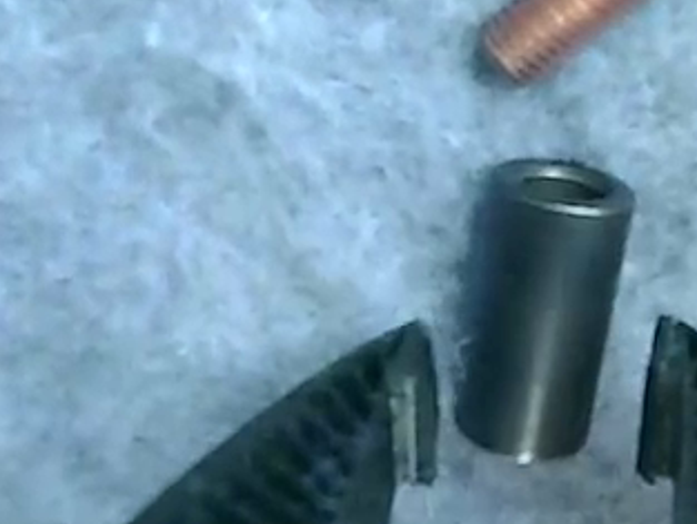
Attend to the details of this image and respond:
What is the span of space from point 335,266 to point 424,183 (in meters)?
0.02

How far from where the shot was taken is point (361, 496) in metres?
0.10

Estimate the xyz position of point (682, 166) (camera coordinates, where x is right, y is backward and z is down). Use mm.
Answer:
(42, -122, -12)

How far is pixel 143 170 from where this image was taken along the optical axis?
12.9 cm

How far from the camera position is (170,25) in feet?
0.40

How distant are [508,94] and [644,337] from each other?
0.04 meters

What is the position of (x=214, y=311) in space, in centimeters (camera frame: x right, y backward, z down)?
(-1.7, -13.6, 0.6)

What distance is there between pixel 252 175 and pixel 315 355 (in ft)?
0.09

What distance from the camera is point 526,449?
0.402ft

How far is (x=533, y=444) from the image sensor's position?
0.12 m

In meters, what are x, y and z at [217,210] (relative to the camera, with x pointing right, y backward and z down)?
(-0.016, -0.131, -0.007)

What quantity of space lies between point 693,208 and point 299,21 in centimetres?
5.5

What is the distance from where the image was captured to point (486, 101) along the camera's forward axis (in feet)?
0.40

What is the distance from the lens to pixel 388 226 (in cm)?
13.0

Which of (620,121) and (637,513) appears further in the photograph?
(637,513)

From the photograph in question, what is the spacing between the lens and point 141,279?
0.14 meters

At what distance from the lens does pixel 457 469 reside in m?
0.14

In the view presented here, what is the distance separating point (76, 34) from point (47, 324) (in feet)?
0.13

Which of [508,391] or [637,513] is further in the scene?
[637,513]
